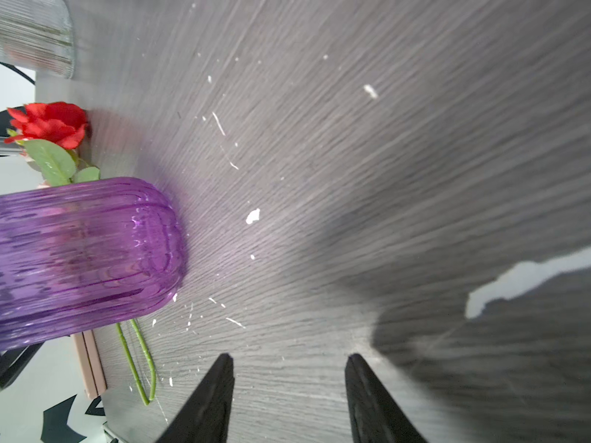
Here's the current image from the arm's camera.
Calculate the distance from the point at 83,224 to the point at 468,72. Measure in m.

0.204 meters

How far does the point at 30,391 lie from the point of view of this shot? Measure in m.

0.567 meters

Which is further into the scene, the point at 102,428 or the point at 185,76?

the point at 102,428

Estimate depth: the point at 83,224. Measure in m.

0.155 meters

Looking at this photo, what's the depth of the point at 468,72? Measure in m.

0.068 meters

